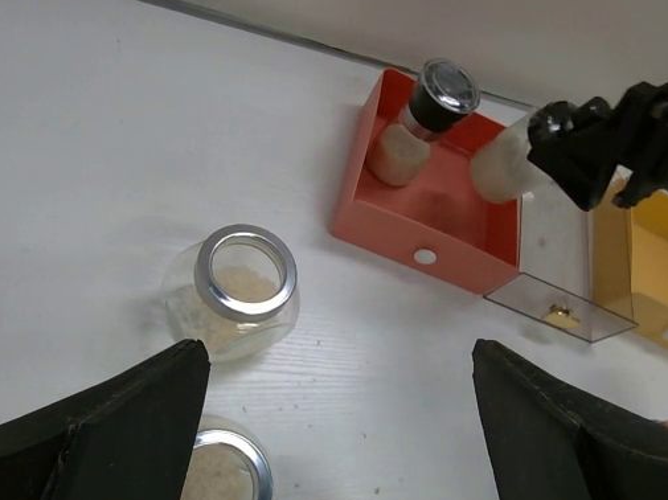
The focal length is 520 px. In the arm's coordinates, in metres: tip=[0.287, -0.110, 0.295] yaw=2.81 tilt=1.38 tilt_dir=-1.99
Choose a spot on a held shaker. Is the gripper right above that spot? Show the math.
Held shaker: at (504, 164)
Where the gripper would land: (224, 451)
Error right in the picture ≈ 0.225 m
Error up in the picture ≈ 0.272 m
Picture right, in the arm's axes = (cos(yaw), sin(yaw)) = (cos(2.81), sin(2.81)) = (-0.946, 0.326)
Picture up, in the arm's axes = (-sin(yaw), cos(yaw)) = (-0.326, -0.946)
Move = error right × picture right + error up × picture up = 0.225 × (-0.946, 0.326) + 0.272 × (-0.326, -0.946) = (-0.302, -0.184) m
New position = tip + move = (0.287, -0.110) + (-0.302, -0.184) = (-0.015, -0.294) m
Distance to move = √((-0.302)² + (-0.184)²) = 0.354 m
Lined up (within 0.02 m)? 0.354 ≥ 0.02, so no
